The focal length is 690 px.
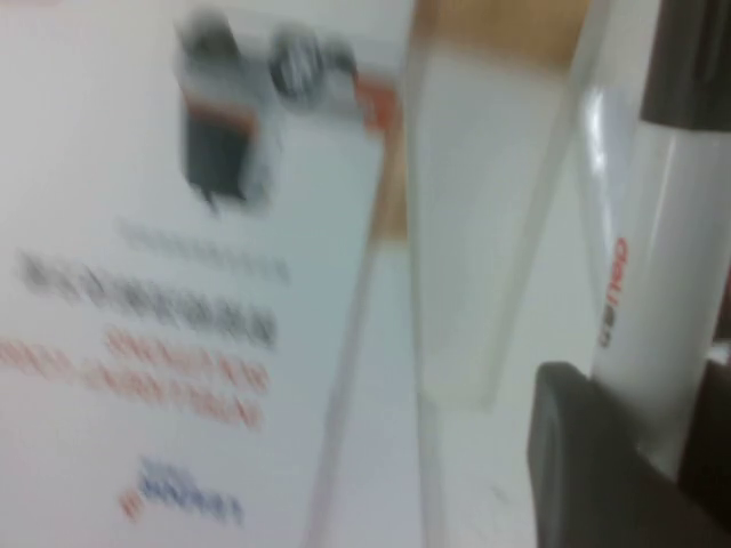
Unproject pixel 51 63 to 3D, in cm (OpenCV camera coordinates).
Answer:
(-11.1, -8.0, 25.4)

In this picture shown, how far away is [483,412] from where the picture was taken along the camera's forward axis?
0.775 ft

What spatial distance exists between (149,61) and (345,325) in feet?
0.390

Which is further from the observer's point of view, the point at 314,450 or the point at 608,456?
the point at 314,450

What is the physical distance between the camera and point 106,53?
0.252 m

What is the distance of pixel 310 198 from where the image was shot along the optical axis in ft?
0.802

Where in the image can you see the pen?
(661, 263)

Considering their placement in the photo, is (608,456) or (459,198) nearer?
(608,456)

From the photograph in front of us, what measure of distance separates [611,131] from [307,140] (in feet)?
0.337

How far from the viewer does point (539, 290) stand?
0.227 meters

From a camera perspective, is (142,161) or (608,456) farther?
(142,161)

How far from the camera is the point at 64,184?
255 mm

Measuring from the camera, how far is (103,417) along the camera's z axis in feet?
0.808

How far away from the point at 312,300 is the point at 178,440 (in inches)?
2.65

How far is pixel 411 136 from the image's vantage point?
0.790 ft

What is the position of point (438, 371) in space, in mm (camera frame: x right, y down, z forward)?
(28, 31, 238)

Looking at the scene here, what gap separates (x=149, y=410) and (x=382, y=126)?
0.129 metres

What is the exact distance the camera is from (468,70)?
23.9cm
